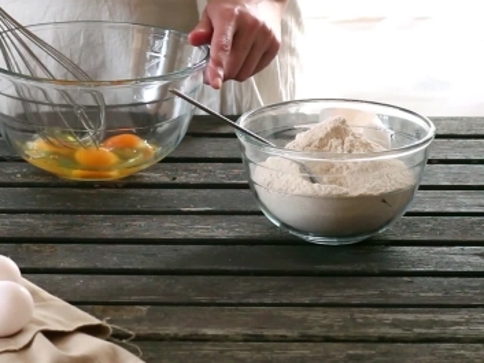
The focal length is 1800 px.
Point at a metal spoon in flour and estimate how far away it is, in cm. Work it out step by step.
Location: (240, 129)
Edge pixels: (173, 88), (317, 181)
Size in the image = sqrt((317 - 173)^2 + (181 - 88)^2) = 171 px
Physical size ≈ 15.5 cm
Depth = focal length * physical size / size in the image = 1800 * 15.5 / 171 = 163.2 cm
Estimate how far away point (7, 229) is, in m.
1.68
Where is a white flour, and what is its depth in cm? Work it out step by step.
Location: (335, 185)
Edge pixels: (254, 181), (414, 188)
Size in the image = sqrt((414 - 254)^2 + (188 - 181)^2) = 160 px
Physical size ≈ 14.5 cm
Depth = focal length * physical size / size in the image = 1800 * 14.5 / 160 = 163.1 cm
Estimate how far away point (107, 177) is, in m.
1.79
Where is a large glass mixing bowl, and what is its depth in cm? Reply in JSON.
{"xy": [74, 104], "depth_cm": 173.4}
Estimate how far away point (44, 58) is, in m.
1.97
